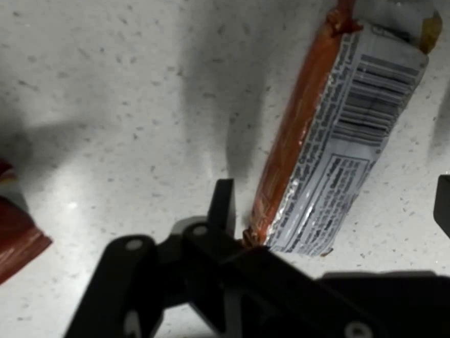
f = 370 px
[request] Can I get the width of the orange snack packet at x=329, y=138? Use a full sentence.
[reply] The real width of the orange snack packet at x=329, y=138 is roughly 1.6 inches.
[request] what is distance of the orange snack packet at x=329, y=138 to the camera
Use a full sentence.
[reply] In camera coordinates, the orange snack packet at x=329, y=138 has a depth of 5.4 inches.
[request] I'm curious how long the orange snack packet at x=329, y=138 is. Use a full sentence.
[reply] Based on the photo, the length of the orange snack packet at x=329, y=138 is estimated at 4.3 inches.
